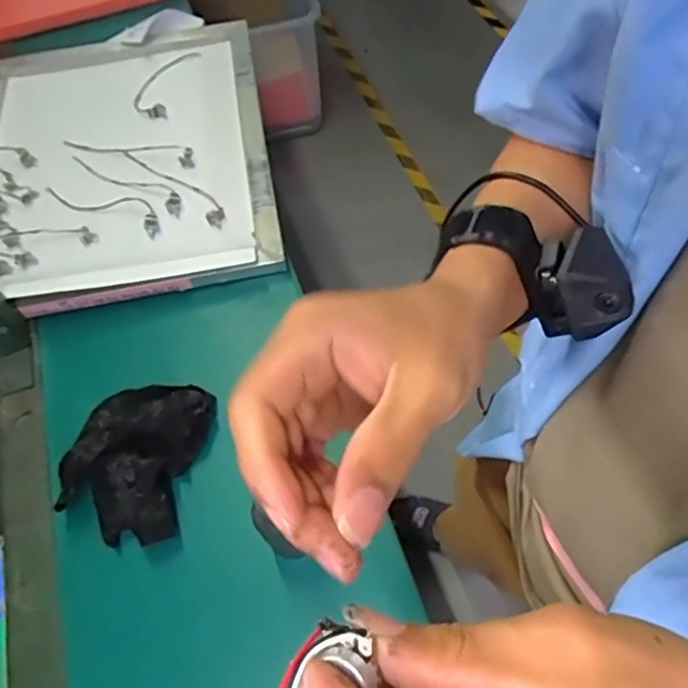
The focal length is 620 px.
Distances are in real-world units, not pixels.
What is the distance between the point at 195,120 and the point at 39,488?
1.775ft

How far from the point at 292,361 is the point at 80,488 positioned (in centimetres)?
46.5

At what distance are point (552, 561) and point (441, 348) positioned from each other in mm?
307

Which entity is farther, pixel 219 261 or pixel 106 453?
pixel 219 261

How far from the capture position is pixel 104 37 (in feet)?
3.310

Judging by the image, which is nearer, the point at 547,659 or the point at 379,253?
the point at 547,659

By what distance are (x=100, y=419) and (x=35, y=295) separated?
18.4 centimetres

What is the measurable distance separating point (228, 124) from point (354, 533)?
802 millimetres

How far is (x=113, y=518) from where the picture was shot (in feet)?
1.945

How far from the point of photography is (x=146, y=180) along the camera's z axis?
82.3 cm

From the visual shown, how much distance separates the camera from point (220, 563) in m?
0.605

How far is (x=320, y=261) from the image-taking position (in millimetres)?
1838

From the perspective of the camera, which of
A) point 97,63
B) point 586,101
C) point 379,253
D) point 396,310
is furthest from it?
point 379,253

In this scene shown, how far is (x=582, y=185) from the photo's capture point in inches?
13.89

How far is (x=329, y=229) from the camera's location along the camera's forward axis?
1.877 metres

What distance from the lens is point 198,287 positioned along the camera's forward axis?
735 mm

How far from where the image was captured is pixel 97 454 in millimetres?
585

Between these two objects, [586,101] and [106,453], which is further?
[106,453]

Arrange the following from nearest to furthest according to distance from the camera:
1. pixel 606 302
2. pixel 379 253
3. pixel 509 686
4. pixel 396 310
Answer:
1. pixel 509 686
2. pixel 396 310
3. pixel 606 302
4. pixel 379 253

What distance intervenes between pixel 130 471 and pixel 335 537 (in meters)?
0.430

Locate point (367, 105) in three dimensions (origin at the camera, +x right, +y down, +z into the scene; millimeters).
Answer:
(78, -781, 2023)

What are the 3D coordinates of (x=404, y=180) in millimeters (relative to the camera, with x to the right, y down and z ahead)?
(190, -510, 1922)

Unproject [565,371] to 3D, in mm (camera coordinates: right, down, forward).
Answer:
(128, 16, 354)
